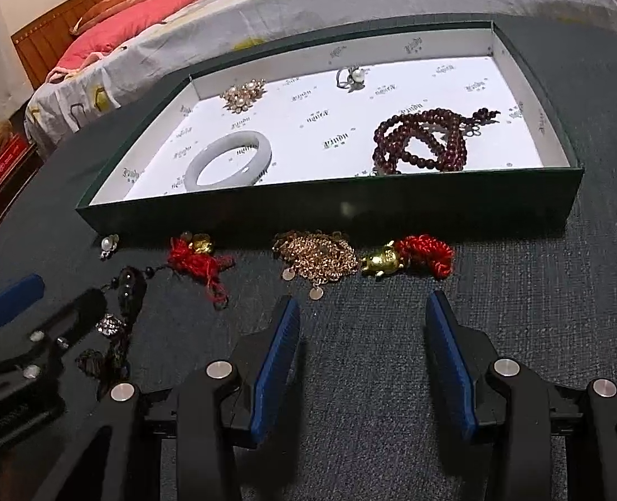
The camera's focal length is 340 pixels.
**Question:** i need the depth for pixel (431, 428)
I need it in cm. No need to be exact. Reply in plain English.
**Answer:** Pixel (431, 428) has a depth from the camera of 10 cm.

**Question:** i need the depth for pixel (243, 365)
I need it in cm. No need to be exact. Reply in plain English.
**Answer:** Pixel (243, 365) has a depth from the camera of 9 cm.

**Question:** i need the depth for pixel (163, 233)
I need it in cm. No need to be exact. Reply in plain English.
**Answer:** Pixel (163, 233) has a depth from the camera of 21 cm.

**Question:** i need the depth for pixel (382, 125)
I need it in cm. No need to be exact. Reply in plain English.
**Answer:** Pixel (382, 125) has a depth from the camera of 20 cm.

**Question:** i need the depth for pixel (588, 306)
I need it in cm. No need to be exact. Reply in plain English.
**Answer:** Pixel (588, 306) has a depth from the camera of 10 cm.

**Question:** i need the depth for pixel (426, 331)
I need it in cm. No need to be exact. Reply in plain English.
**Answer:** Pixel (426, 331) has a depth from the camera of 13 cm.

